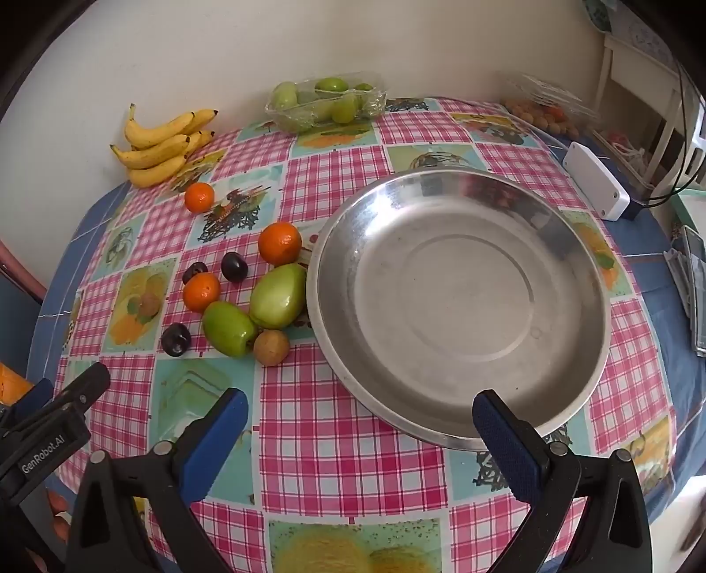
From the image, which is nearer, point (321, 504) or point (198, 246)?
point (321, 504)

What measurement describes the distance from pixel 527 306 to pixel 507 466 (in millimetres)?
155

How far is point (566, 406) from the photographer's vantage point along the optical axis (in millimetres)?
120

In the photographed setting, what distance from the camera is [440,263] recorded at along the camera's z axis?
0.696ft

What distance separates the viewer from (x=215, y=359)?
19.8 centimetres

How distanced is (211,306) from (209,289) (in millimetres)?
21

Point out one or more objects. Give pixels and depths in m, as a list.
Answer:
- table (353, 440): 0.160 m

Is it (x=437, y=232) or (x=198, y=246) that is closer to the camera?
(x=437, y=232)

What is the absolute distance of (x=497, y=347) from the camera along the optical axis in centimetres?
17.6

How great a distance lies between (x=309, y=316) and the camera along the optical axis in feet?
0.548

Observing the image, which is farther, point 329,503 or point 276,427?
point 276,427

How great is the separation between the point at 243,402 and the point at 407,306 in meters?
0.137

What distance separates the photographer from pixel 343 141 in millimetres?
311

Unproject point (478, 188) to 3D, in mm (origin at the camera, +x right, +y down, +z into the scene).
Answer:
(113, -115, 220)

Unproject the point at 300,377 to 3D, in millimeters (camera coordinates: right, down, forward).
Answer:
(-40, 47, 184)

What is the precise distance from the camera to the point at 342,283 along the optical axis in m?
0.201

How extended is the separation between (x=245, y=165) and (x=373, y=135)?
0.182m

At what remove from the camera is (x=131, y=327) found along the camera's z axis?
0.226 meters
